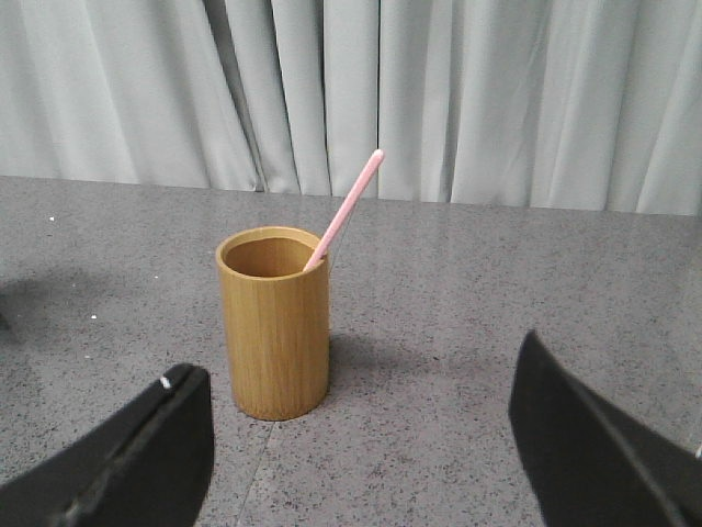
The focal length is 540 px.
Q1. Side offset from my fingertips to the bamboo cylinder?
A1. Measured sideways from the fingers, the position of the bamboo cylinder is 5.4 centimeters left.

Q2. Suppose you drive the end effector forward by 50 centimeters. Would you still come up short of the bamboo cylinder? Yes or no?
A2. no

